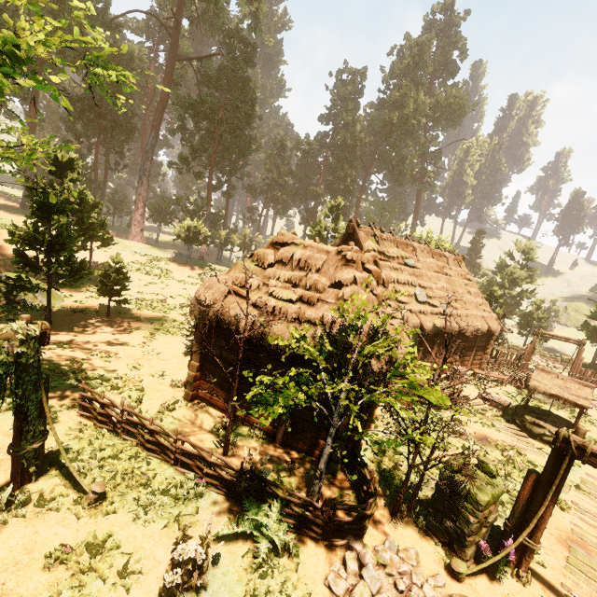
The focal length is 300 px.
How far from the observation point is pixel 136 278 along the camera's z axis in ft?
88.8

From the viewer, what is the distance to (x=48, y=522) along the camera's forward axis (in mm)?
5809

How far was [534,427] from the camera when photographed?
13266 millimetres

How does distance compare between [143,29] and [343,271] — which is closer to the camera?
[343,271]

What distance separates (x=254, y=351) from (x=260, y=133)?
4892cm

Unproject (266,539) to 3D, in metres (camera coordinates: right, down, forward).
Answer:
(-0.66, 4.98, 6.16)

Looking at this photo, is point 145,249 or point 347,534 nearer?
point 347,534

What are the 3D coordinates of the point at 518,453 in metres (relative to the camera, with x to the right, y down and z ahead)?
(8.70, 6.15, 11.82)

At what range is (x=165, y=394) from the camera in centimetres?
1105

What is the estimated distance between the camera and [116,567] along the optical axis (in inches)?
210

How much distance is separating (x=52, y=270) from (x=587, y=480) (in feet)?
74.9

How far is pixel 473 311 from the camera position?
19922 mm

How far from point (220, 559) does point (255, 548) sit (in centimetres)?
71

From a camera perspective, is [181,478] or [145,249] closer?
[181,478]

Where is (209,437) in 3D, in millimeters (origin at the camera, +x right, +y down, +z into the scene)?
(-2742, 4292, 9188)

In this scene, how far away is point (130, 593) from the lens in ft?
16.4

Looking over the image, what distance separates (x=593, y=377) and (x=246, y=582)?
3133cm

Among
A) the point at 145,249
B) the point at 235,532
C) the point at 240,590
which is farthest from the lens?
the point at 145,249

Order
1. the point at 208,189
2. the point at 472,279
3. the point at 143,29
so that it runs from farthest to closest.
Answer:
the point at 143,29 → the point at 208,189 → the point at 472,279

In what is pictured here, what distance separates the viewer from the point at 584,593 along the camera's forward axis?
22.1 feet

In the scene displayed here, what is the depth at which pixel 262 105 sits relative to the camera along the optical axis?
76312 mm

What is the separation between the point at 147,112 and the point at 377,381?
62389 mm

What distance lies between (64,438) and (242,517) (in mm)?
5321
